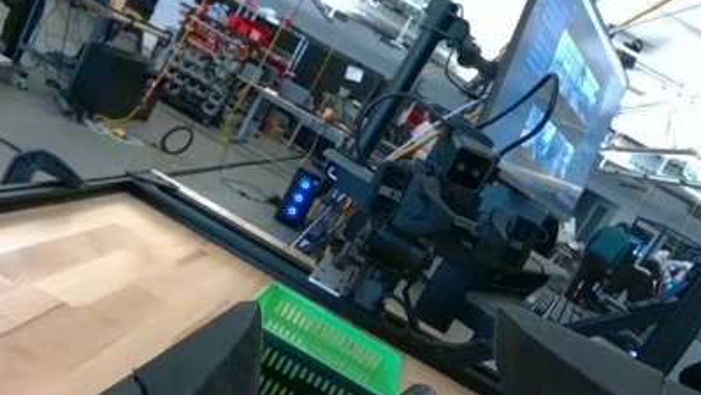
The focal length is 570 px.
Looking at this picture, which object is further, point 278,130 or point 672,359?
point 278,130

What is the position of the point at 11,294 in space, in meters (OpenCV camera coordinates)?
(-0.274, 0.078, 0.442)

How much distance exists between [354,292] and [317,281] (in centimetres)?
5.4

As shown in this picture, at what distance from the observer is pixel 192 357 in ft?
0.260

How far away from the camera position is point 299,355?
435mm

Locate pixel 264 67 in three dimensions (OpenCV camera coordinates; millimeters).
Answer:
(-709, -1057, 4686)

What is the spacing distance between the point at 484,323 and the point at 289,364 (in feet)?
1.954

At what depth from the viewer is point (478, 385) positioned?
0.808 meters

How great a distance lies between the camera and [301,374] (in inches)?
17.26

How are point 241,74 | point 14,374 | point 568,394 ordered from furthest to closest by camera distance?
point 241,74
point 14,374
point 568,394

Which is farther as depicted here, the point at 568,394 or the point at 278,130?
the point at 278,130

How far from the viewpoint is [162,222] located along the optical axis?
755mm

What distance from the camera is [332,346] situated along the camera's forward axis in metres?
0.481

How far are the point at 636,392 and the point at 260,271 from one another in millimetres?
732

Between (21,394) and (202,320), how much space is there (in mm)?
223

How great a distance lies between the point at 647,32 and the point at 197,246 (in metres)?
4.573

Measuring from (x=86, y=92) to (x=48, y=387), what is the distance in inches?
152.67

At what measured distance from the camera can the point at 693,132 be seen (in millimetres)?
4343

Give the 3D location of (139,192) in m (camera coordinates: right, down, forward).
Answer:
(-0.309, -0.007, 0.820)

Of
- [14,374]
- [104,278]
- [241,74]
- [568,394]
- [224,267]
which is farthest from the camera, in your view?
[241,74]

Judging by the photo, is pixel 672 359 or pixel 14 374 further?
pixel 672 359

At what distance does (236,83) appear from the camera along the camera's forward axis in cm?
469.3

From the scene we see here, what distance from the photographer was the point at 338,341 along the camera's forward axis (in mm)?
490
